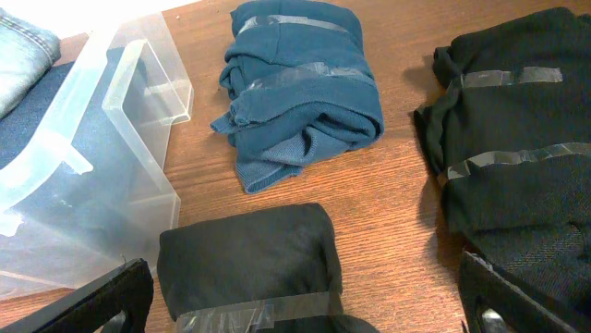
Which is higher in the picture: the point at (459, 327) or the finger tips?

The finger tips.

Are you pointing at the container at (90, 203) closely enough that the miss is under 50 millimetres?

No.

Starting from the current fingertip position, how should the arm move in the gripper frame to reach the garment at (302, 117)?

Right 6 millimetres, up 11 millimetres and forward 146 millimetres.

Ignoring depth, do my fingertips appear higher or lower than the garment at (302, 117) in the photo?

Lower.

